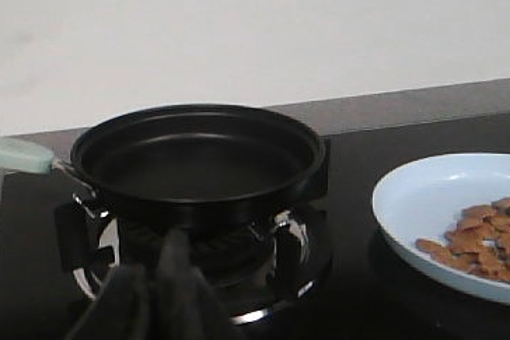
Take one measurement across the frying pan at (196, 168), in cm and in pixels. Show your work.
Physical span ≈ 18.6 cm
Opposite edges: (4, 168), (318, 168)
Apparent span = 318 - 4 = 314 px
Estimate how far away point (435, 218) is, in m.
0.506
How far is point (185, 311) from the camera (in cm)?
9.8
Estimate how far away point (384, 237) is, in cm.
47.3
